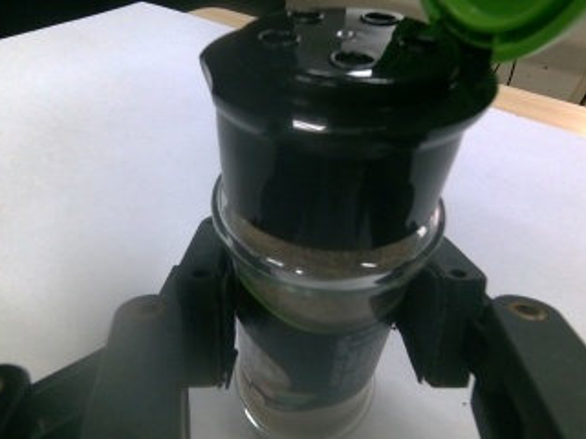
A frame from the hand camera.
(1) depth of the round green flip lid seen at (511, 21)
I need it in centimeters.
Solution: Approximately 4.7cm.
(2) From the camera, how far is the spot at (178, 33), in centimeters?
Solution: About 36.4cm from the camera.
(3) Looking at this photo, what's the depth of the spot at (237, 277), in centimeters?
Solution: I'd say 7.0cm.
